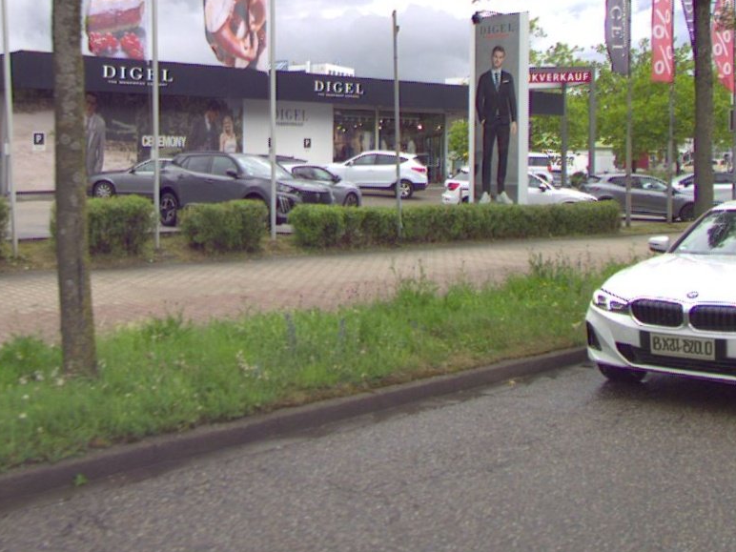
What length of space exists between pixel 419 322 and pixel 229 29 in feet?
26.5

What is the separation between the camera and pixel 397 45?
17861 mm

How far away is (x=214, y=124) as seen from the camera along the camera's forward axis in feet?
112

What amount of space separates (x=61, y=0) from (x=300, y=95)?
3006 centimetres

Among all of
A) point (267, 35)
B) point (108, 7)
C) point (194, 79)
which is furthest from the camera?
point (194, 79)

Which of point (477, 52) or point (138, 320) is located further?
point (477, 52)

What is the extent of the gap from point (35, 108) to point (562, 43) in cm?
4881

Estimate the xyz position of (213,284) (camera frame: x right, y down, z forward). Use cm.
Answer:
(-188, 11, 1142)

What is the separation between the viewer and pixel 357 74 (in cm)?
3756

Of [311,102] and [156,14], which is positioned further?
[311,102]

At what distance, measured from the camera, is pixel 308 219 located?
53.4 ft

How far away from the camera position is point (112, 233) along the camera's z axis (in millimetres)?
13161

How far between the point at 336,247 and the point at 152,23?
204 inches

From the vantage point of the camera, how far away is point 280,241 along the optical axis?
16.2m

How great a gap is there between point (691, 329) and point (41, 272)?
25.1 ft

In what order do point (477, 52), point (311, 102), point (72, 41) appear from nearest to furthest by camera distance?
1. point (72, 41)
2. point (477, 52)
3. point (311, 102)

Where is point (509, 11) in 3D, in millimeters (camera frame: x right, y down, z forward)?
(3318, -6104, 23323)

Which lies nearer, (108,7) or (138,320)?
(138,320)

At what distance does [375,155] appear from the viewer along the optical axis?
36.2m

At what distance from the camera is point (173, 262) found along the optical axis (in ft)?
43.8

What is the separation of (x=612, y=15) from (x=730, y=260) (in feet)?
62.1

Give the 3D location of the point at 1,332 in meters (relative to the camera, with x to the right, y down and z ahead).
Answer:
(-3.14, 0.50, 7.82)

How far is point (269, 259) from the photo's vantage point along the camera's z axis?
47.3ft
